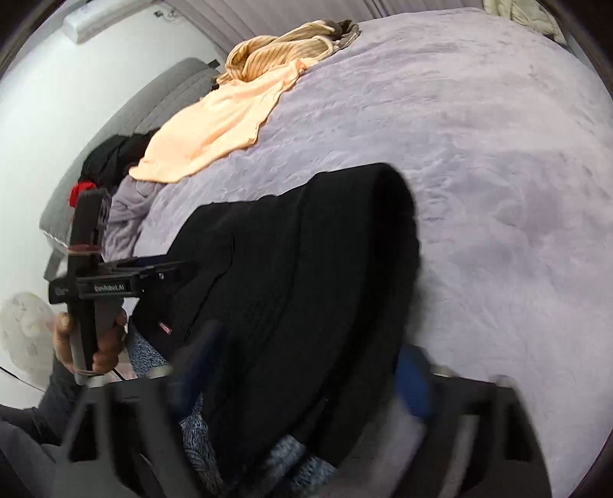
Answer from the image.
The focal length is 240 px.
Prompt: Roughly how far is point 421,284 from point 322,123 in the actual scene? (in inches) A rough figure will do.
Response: 12 inches

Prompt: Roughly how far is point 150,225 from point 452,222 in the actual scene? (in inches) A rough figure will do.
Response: 27 inches

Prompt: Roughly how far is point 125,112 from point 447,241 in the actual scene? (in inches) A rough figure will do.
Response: 66 inches

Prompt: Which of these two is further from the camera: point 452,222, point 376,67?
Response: point 376,67

